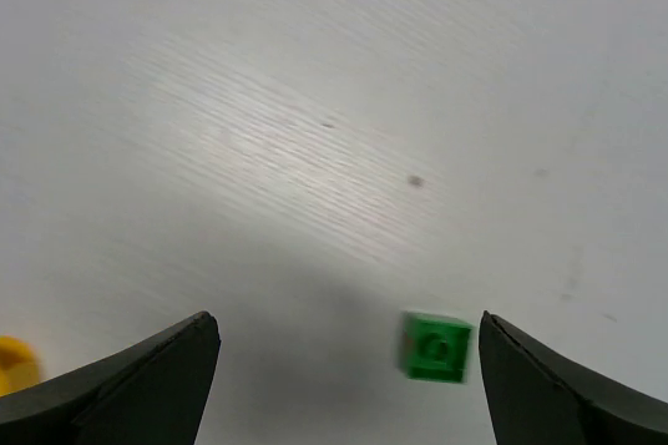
1. Because of the oval orange-yellow brick @ 3,363, which side of the frame is the risky lane, left or right?
Left
2. With x set to the green brick @ 435,343's center column, would img[:, :x] contain the oval orange-yellow brick @ 3,363's center?
Yes
3. To back off from the green brick @ 435,343, should the gripper head right or left in the camera's view?
Left
